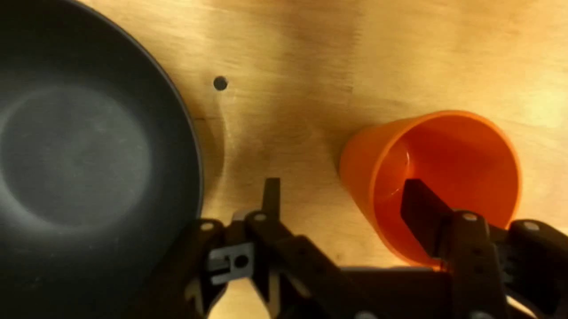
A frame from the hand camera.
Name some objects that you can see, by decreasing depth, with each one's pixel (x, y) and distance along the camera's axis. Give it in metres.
black bowl: [100, 170], 0.209 m
orange plastic cup: [468, 161], 0.184 m

